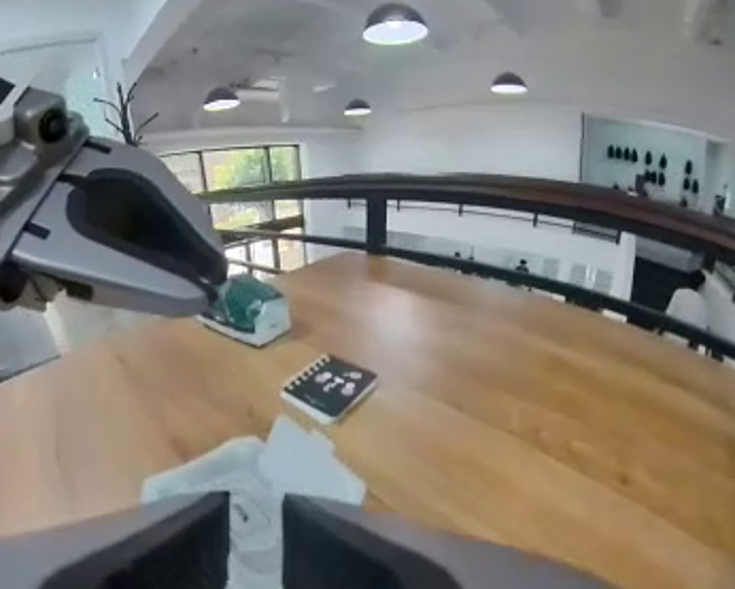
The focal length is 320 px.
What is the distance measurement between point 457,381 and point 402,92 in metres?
7.03

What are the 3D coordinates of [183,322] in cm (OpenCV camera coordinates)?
(-36.0, 4.9, 56.1)

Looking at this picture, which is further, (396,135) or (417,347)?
(396,135)

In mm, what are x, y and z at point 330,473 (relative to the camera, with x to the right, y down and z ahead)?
(-21, 128, 210)

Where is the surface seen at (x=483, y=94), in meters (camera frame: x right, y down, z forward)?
(2.200, -3.519, 5.548)

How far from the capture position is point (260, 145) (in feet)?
20.89

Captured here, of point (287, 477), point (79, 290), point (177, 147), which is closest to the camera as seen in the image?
point (79, 290)

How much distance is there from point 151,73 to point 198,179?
223.8cm

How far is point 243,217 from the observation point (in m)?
6.56

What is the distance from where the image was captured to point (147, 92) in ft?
12.66

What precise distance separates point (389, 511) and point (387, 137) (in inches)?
296.98

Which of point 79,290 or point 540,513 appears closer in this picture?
point 79,290

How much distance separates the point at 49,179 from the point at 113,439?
31.8 centimetres

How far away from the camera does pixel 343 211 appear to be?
740.0 centimetres

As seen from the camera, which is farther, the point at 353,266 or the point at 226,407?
the point at 353,266

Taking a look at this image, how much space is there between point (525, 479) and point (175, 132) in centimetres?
604.2

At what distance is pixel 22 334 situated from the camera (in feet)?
6.62

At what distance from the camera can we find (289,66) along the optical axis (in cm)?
510.5

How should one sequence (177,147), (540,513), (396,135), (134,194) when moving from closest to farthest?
(134,194), (540,513), (177,147), (396,135)

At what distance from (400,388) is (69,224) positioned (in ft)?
1.27

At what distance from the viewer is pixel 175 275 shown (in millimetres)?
137

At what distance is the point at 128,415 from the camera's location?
309 millimetres

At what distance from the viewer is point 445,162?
649.5 centimetres
